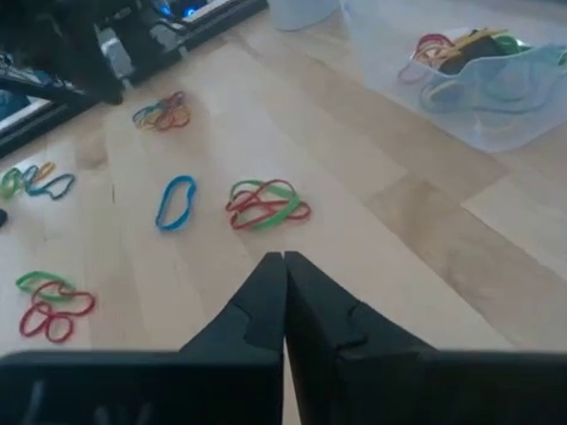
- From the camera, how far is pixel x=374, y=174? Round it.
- 13 in
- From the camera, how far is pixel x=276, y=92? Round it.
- 19 in
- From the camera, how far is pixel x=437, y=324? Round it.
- 9 in
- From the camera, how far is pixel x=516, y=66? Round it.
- 13 in
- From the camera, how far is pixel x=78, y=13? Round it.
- 11 in
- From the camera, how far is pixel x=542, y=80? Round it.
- 13 in
